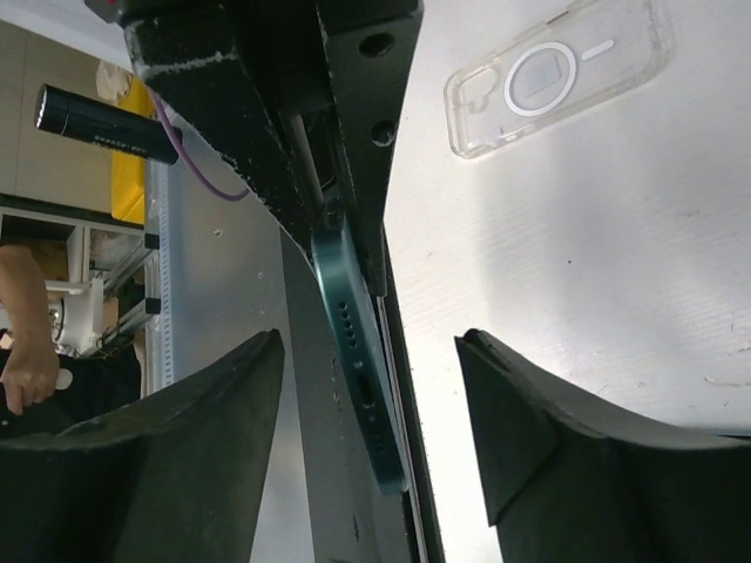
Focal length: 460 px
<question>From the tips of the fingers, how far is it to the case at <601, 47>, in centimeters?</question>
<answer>About 28.1 centimeters straight-line.</answer>
